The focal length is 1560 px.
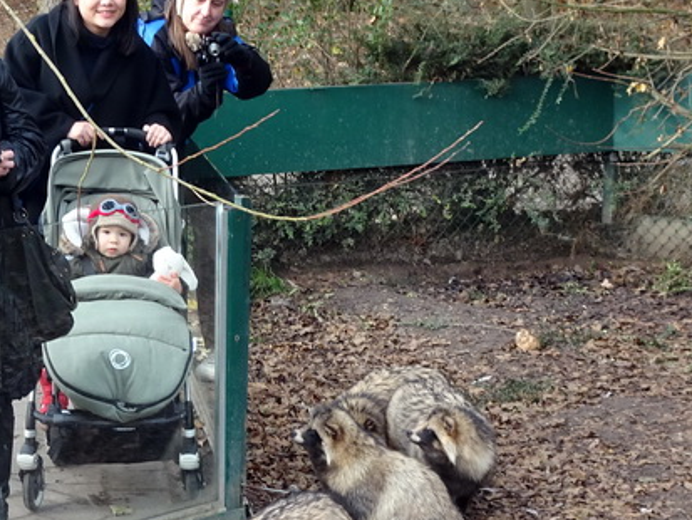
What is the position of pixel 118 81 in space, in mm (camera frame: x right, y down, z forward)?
(-1096, -855, 7505)

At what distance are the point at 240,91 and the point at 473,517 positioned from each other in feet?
8.14

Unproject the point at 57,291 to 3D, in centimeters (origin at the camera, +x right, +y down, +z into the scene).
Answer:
(-119, 13, 638)

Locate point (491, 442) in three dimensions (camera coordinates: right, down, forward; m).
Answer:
(0.73, 0.91, 7.80)

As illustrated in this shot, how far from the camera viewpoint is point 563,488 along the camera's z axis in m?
8.23

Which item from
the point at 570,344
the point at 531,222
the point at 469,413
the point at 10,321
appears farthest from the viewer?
the point at 531,222

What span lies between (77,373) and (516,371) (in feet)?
15.1

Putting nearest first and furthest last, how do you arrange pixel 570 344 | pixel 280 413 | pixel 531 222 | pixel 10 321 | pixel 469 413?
pixel 10 321
pixel 469 413
pixel 280 413
pixel 570 344
pixel 531 222

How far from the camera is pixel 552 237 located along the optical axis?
14.1 meters

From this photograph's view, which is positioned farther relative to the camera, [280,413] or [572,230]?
[572,230]

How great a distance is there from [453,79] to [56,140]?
6.57 meters

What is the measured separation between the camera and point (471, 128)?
1329cm

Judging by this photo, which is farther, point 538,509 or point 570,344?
point 570,344

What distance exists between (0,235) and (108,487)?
132 centimetres

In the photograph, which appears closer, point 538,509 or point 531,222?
point 538,509

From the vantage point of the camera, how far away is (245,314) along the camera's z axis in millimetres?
7159

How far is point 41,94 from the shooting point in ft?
21.7

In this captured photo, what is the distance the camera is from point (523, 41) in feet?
44.0

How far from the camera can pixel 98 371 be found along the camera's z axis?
655 cm

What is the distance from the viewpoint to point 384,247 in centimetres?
1340

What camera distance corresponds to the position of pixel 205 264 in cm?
699

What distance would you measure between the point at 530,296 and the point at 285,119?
2464 mm

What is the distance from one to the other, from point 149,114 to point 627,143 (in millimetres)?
7275
